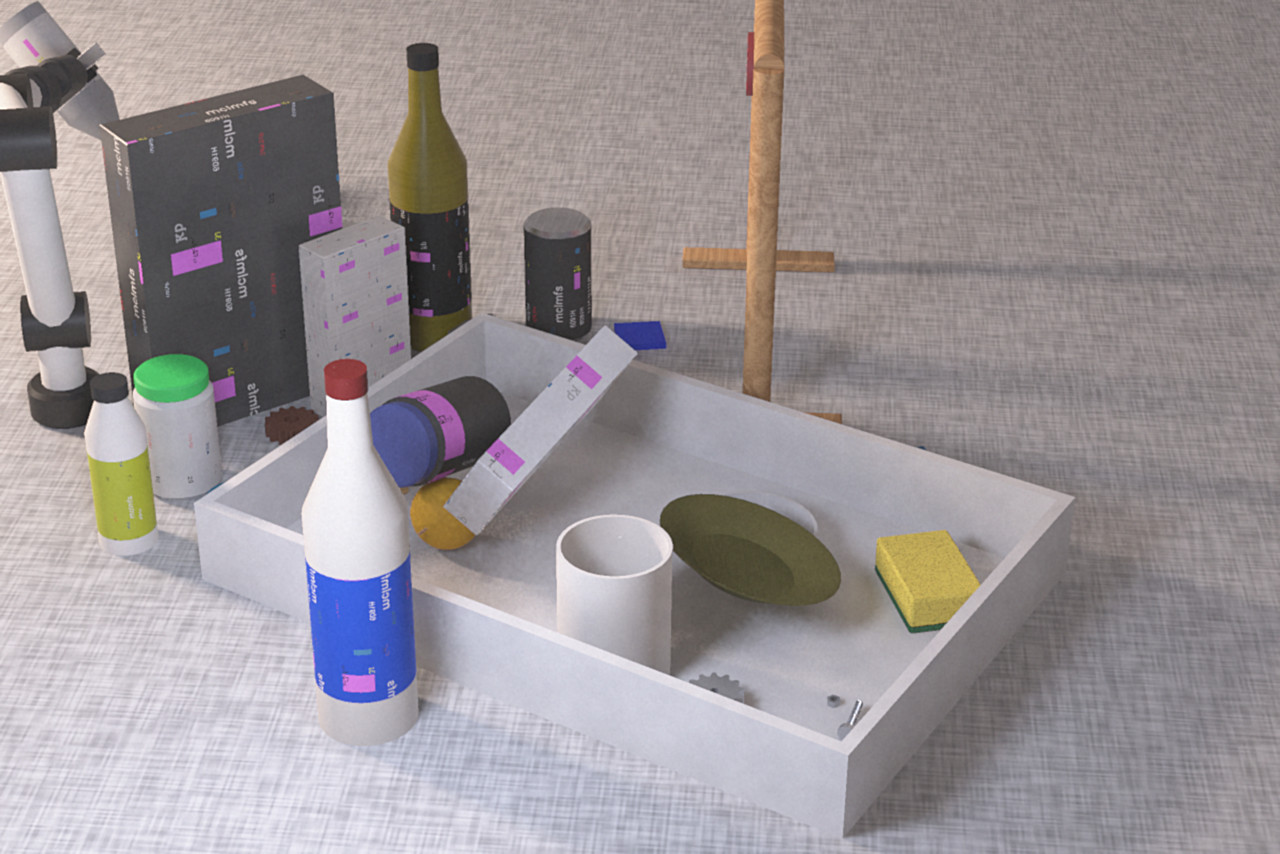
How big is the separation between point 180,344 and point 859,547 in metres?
0.634

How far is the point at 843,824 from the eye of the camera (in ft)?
5.234

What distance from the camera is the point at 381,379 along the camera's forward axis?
6.622 feet

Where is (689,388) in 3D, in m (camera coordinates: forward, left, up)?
(2.017, -0.044, 0.034)

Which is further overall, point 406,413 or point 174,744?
point 406,413

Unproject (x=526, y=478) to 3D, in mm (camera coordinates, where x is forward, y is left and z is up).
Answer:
(1870, 94, -43)

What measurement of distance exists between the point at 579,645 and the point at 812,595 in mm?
214

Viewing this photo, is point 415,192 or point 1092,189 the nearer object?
point 415,192

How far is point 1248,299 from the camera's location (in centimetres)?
233.1

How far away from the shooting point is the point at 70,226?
8.073 feet

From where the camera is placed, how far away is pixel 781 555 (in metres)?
1.844

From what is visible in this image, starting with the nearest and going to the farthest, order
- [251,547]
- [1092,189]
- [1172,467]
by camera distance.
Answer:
[251,547]
[1172,467]
[1092,189]

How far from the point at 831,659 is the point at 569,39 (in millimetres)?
1390

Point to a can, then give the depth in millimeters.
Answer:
(558, 272), 2191 millimeters

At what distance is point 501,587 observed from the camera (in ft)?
6.116

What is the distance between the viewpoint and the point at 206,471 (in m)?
1.974

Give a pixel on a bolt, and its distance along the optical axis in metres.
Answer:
(851, 721), 1.697 metres

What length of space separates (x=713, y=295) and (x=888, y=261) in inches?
8.09

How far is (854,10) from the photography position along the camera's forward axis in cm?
306.5
